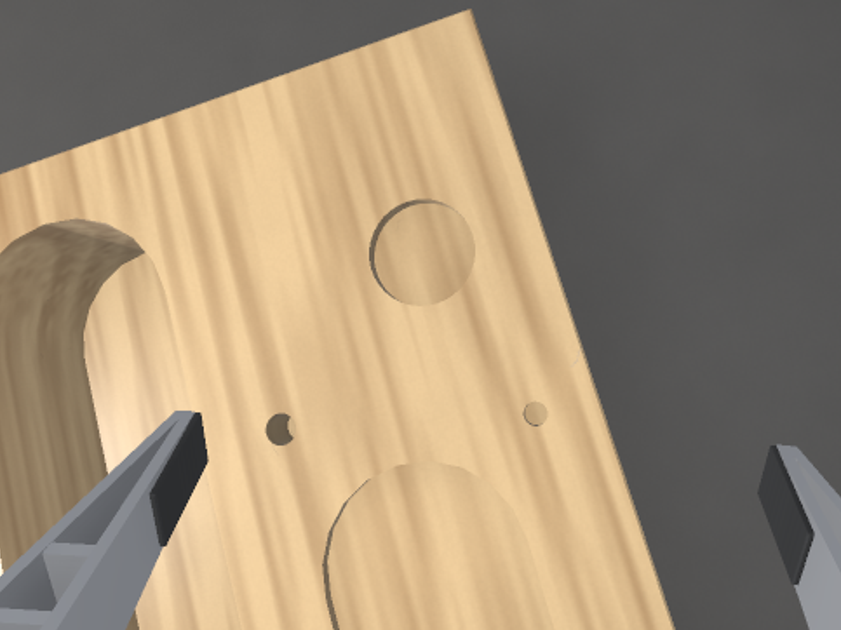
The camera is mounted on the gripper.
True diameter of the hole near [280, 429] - 0.007m
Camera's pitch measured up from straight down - 12 deg
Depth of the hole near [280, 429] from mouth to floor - 0.013m
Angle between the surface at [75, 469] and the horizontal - 90 deg
